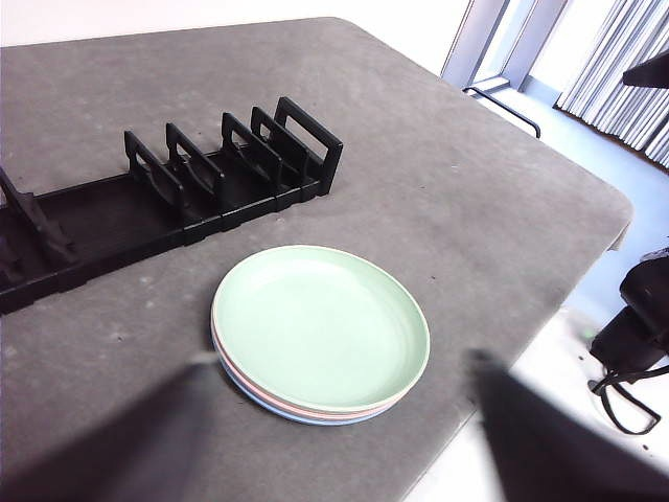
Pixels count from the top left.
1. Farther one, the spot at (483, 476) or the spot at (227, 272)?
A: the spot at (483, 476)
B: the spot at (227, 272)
B
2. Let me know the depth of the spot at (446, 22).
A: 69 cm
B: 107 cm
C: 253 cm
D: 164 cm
D
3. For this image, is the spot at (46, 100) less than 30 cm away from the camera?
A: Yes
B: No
B
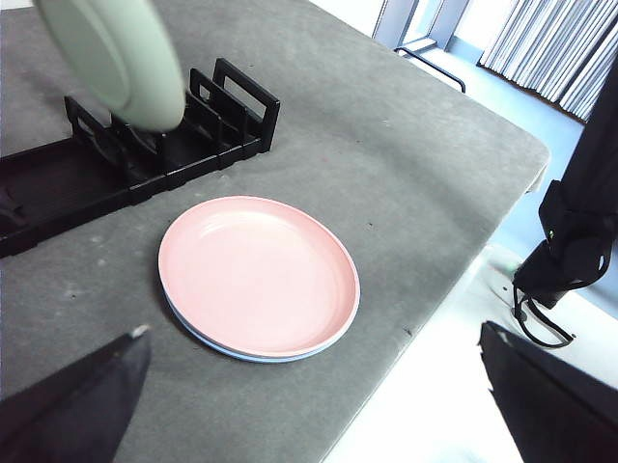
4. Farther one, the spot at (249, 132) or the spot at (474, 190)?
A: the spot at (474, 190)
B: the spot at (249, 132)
A
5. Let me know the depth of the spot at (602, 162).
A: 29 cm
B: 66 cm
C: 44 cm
C
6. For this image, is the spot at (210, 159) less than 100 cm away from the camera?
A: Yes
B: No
A
